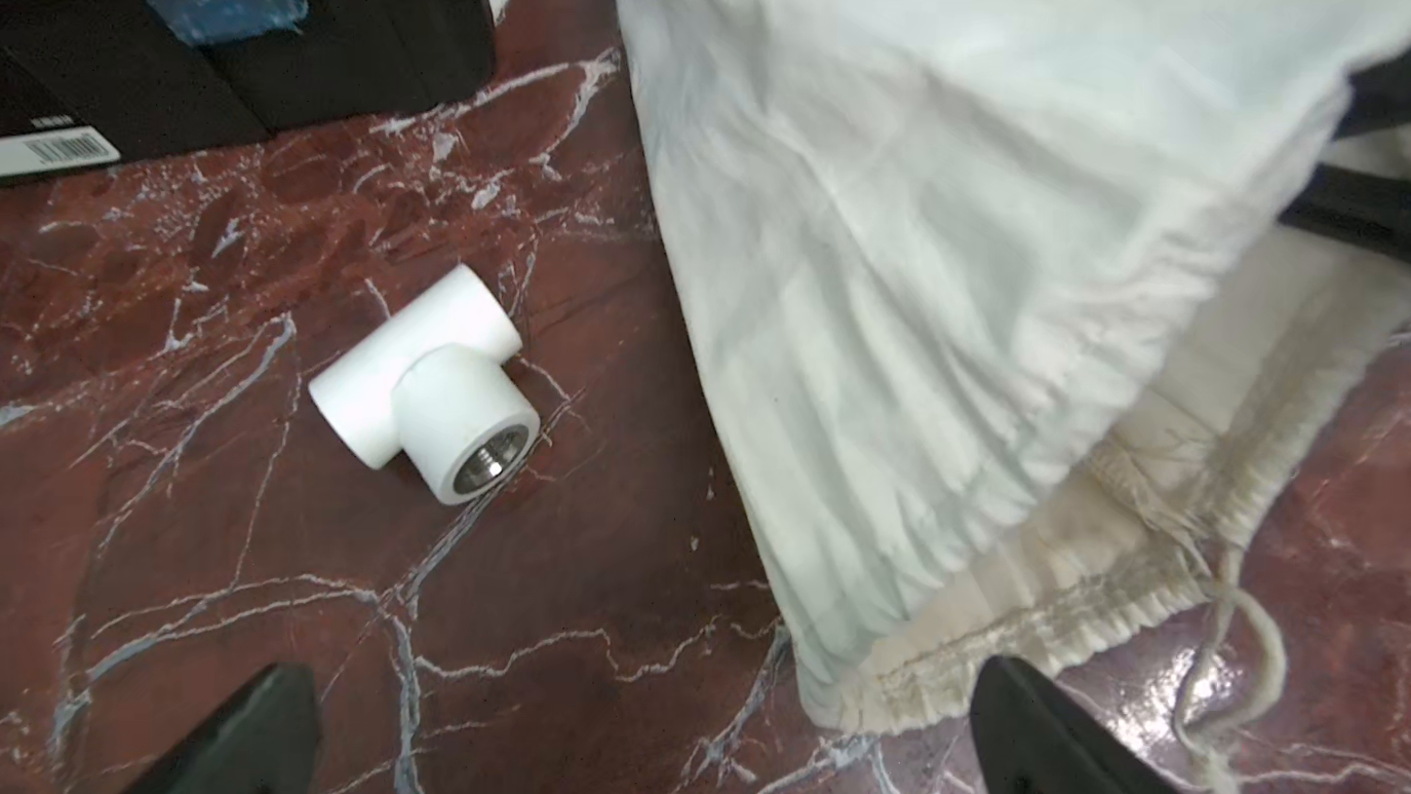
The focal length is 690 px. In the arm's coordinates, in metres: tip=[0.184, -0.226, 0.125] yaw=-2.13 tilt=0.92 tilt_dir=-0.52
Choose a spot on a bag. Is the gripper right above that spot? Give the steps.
Bag: pixel (935, 110)
Spot straight below the gripper: (661, 670)
Error right in the picture ≈ 0.054 m
Error up in the picture ≈ 0.087 m
Picture right, in the arm's axes = (cos(yaw), sin(yaw)) = (cos(-2.13), sin(-2.13)) = (-0.531, -0.848)
Picture up, in the arm's axes = (-sin(yaw), cos(yaw)) = (0.848, -0.531)
Move = error right × picture right + error up × picture up = 0.054 × (-0.531, -0.848) + 0.087 × (0.848, -0.531) = (0.045, -0.092) m
Target = tip + move = (0.184, -0.226) + (0.045, -0.092) = (0.229, -0.318) m
Distance to move = √(0.045² + (-0.092)²) = 0.102 m
Lined up (within 0.02 m)? 0.102 ≥ 0.02, so no
